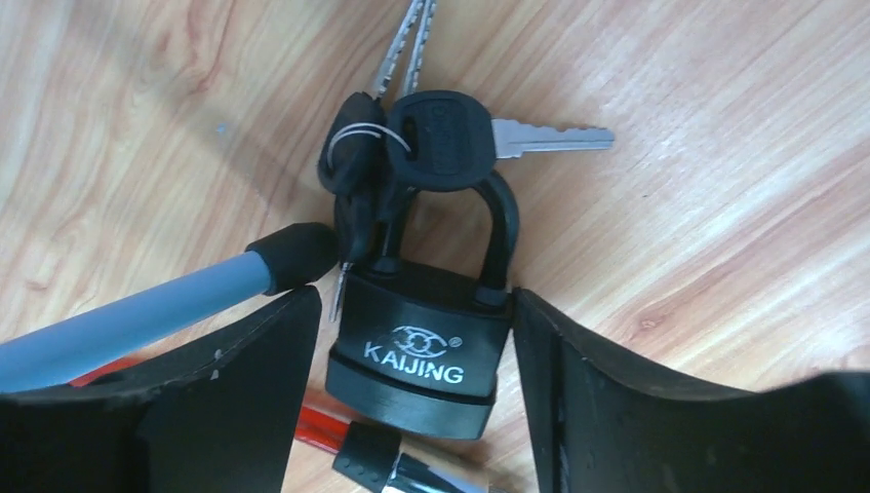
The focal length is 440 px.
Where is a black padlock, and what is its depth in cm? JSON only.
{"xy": [414, 353], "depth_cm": 13.2}
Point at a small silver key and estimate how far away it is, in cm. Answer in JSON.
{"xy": [520, 138], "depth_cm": 12.1}
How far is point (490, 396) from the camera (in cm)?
14.0
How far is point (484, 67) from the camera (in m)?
0.123
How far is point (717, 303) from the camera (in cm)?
14.1
